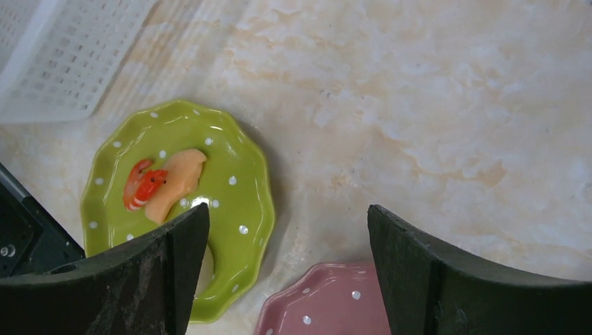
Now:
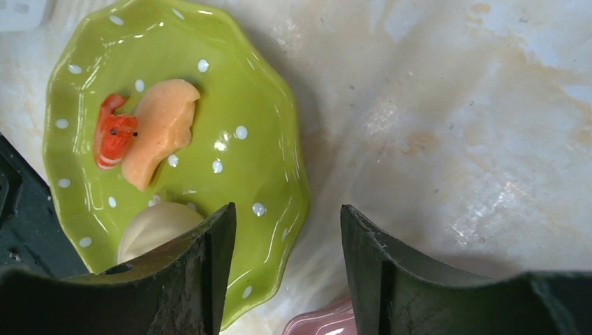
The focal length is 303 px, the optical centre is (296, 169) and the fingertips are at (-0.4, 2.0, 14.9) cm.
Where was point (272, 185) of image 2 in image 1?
[251, 212]
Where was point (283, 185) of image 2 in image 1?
[259, 212]
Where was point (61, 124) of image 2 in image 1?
[98, 181]
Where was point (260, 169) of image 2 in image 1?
[243, 202]
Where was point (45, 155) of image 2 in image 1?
[82, 205]
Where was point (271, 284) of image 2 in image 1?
[250, 281]
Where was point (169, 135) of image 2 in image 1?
[185, 184]
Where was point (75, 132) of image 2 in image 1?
[107, 187]
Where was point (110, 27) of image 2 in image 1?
[148, 119]
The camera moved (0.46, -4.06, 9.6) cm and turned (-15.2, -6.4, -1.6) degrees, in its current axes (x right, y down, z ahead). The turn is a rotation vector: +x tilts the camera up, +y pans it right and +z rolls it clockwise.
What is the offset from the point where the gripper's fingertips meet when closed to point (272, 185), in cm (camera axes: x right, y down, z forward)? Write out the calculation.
In image 1: (251, 212)
Lens distortion: small
With the camera's turn undone = (251, 212) rotated by (15.2, 6.4, 1.6) degrees = (285, 130)
Parallax in y = 130 − 185 = -55 px
Pixels from centre = 130 − 169 = -39 px
Depth = (focal length × move down − pixels from centre × move ahead) / parallax = (303 × (-4.06) − (-39) × 9.6) / (-55) = (-1230.18 − (-374.4)) / (-55) = -855.78 / (-55) = 15.6 cm
Right of the camera = (x − centre x) × depth / focal length = (272 − 296) × 15.6 / 303 = -1.2 cm
Down from the camera = (y − centre y) × depth / focal length = (185 − 169) × 15.6 / 303 = 0.8 cm
Offset = (right, down, depth) − fingertips = (-1.2, 0.8, 15.6) − (-0.4, 2.0, 14.9) = (-0.8, -1.2, 0.7) cm
If I closed now, would that point be between the fingertips? maybe
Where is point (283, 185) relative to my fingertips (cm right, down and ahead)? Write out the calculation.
In image 1: (259, 212)
Lens distortion: small
With the camera's turn undone = (259, 212) rotated by (15.2, 6.4, 1.6) degrees = (293, 130)
Parallax in y = 130 − 185 = -55 px
Pixels from centre = 130 − 169 = -39 px
Depth = (focal length × move down − pixels from centre × move ahead) / parallax = (303 × (-4.06) − (-39) × 9.6) / (-55) = (-1230.18 − (-374.4)) / (-55) = -855.78 / (-55) = 15.6 cm
Right of the camera = (x − centre x) × depth / focal length = (283 − 296) × 15.6 / 303 = -0.7 cm
Down from the camera = (y − centre y) × depth / focal length = (185 − 169) × 15.6 / 303 = 0.8 cm
Offset = (right, down, depth) − fingertips = (-0.7, 0.8, 15.6) − (-0.4, 2.0, 14.9) = (-0.3, -1.2, 0.7) cm
If I closed now, would that point be between the fingertips? maybe
